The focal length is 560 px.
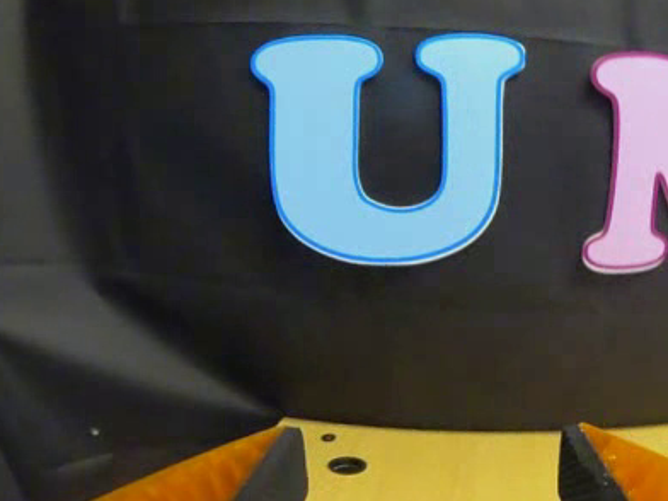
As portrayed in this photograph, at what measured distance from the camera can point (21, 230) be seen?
71.8cm

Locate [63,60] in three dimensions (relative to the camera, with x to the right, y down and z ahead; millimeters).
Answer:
(-416, -297, 696)

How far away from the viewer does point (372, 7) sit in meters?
0.629

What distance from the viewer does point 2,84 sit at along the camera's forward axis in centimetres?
70.1

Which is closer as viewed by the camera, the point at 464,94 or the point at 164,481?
the point at 164,481

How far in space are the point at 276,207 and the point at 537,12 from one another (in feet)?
1.466

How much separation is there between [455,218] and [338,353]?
27.7 cm

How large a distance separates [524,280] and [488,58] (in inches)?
13.23

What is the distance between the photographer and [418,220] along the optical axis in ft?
2.223

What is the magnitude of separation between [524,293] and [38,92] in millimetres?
780

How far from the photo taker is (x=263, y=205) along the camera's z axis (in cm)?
71.1

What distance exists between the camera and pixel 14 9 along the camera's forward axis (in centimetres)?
68.8

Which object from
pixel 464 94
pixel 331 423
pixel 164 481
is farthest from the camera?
pixel 331 423

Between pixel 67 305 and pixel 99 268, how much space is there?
0.085m

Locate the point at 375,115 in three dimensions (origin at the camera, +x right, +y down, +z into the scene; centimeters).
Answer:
(4.9, -19.1, 65.7)

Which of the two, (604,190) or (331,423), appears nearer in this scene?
(604,190)

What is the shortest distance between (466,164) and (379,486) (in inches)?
19.55

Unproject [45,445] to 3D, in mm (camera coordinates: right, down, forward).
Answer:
(-498, 378, 773)

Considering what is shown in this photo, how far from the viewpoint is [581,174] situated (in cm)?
64.7

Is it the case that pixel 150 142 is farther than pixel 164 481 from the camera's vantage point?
Yes

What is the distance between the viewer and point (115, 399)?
0.808 meters

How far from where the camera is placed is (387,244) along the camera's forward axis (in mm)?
689

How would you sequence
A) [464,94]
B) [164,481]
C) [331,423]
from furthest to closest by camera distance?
[331,423]
[464,94]
[164,481]
